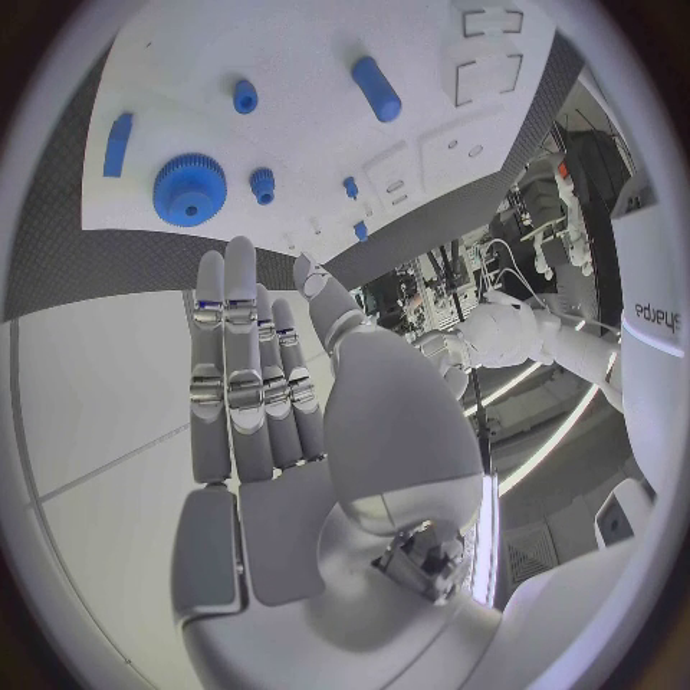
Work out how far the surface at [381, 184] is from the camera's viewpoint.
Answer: About 8.1 inches.
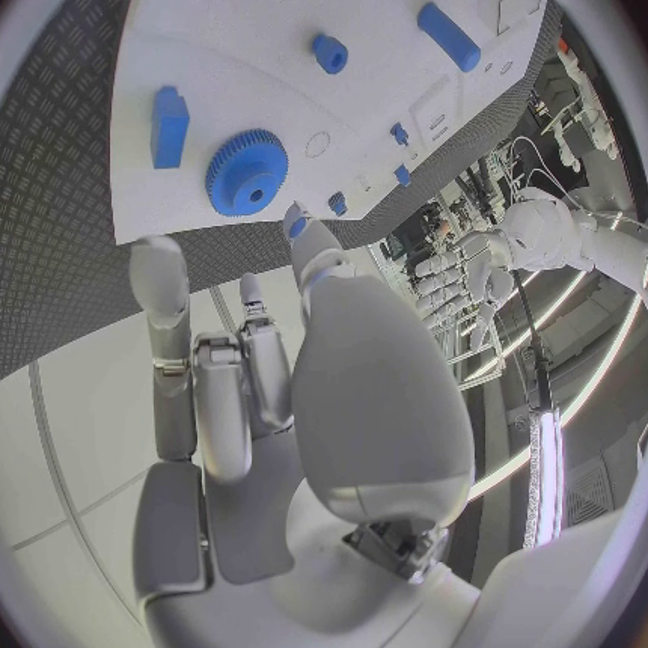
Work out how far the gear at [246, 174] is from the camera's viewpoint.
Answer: About 4.2 inches.
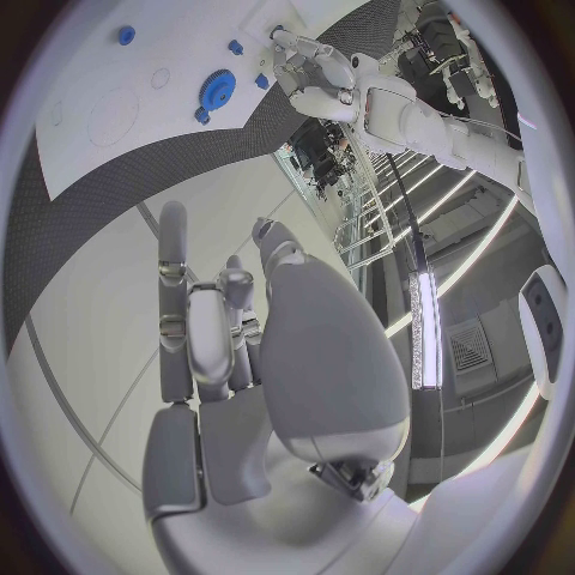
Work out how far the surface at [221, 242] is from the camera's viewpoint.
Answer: About 47.1 inches.
